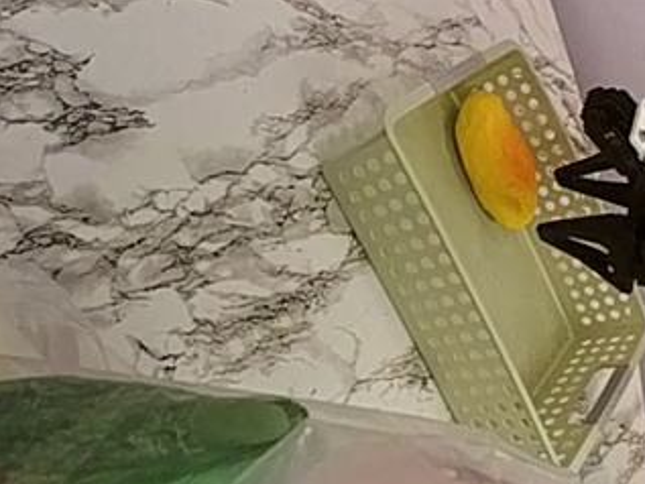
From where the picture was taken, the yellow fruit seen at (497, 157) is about 536 millimetres away.
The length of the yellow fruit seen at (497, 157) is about 122 millimetres.
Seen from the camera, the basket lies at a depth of 568 millimetres.
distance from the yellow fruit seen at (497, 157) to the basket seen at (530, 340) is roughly 165 millimetres
